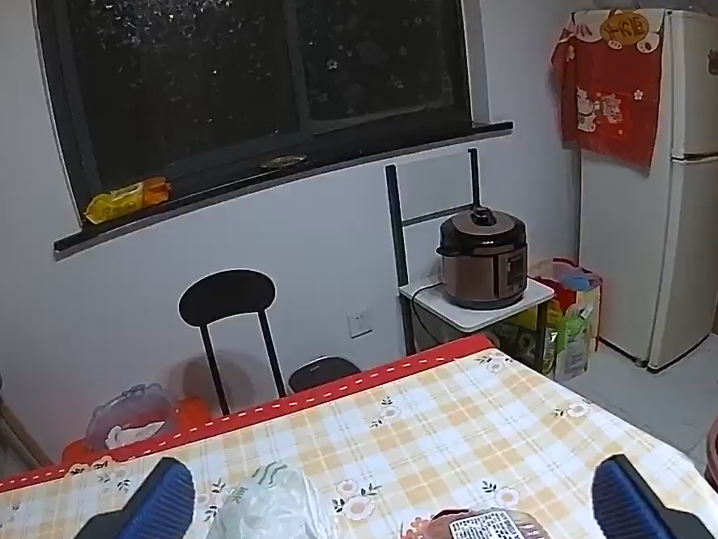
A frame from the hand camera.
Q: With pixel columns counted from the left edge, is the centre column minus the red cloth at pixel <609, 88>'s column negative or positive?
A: negative
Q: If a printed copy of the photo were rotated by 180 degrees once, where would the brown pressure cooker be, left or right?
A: left
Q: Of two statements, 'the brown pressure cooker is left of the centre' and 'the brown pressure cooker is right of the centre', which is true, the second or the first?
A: the second
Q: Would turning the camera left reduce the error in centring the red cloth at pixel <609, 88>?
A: no
